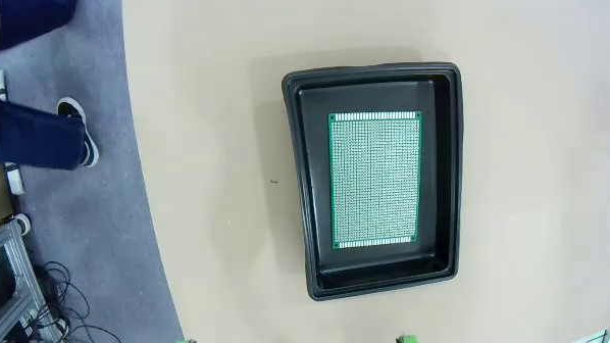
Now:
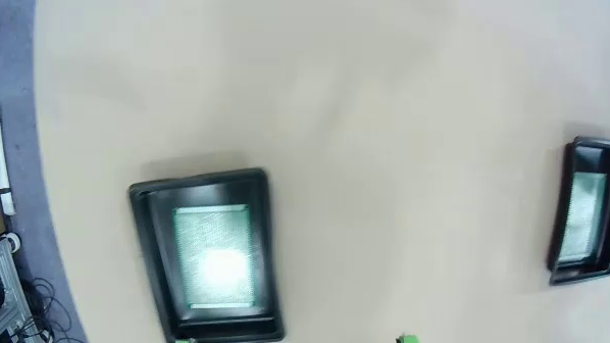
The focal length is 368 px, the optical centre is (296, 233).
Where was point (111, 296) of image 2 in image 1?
[221, 242]
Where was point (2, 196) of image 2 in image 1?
[9, 173]
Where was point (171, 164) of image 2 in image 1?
[330, 57]
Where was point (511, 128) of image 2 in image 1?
out of view
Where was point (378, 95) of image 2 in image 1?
[539, 12]
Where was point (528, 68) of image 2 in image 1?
out of view
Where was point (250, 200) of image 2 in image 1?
[425, 107]
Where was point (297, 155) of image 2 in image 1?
[473, 60]
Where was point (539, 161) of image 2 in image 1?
out of view
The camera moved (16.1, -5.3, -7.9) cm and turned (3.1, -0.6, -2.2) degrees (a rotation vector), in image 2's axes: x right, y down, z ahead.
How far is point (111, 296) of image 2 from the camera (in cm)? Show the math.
Same point in image 1: (221, 242)
Lens distortion: too large to triangulate
Depth by eye ≈ 40.6 cm
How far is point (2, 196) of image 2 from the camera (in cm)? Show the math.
Same point in image 1: (9, 173)
Lens distortion: too large to triangulate
Depth by eye ≈ 119.6 cm
